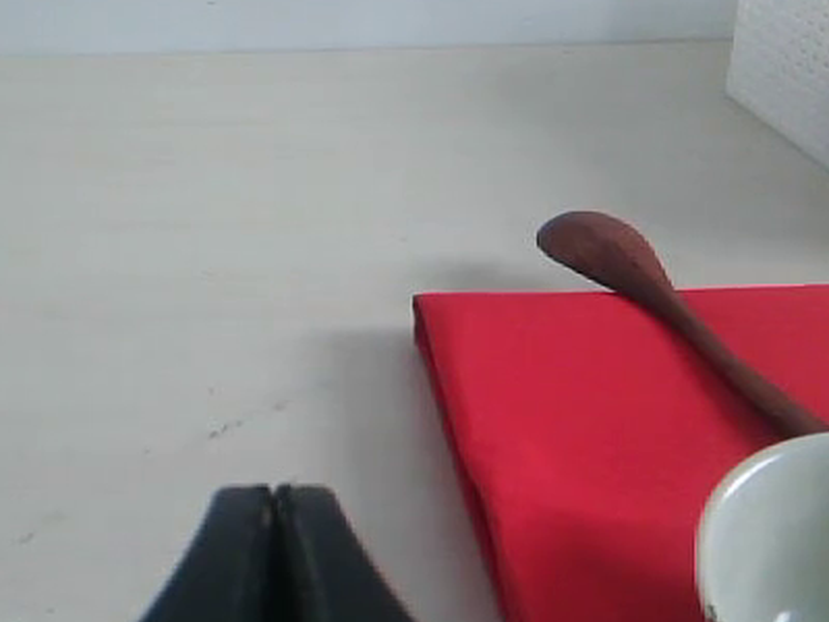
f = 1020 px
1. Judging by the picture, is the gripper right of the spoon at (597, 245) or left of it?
left
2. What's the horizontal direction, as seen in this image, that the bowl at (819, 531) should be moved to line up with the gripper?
left
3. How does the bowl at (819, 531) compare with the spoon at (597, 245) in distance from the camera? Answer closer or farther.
closer
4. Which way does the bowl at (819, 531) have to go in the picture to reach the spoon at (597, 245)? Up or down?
up
